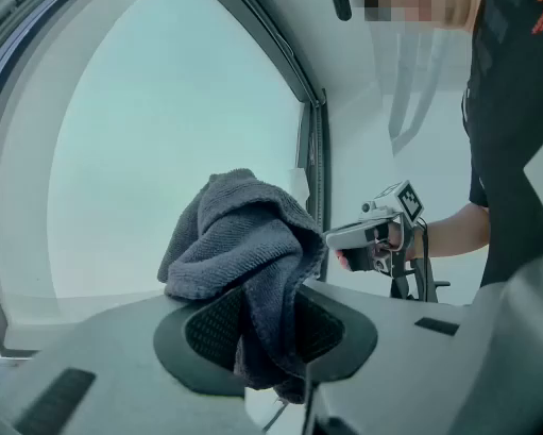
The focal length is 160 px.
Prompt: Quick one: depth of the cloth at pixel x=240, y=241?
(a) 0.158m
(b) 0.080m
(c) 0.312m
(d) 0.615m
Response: b

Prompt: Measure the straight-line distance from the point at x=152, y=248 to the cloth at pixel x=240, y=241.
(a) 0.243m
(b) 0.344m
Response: a

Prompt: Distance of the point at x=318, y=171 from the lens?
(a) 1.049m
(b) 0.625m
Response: b

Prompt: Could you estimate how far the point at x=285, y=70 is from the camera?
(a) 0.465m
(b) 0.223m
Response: a

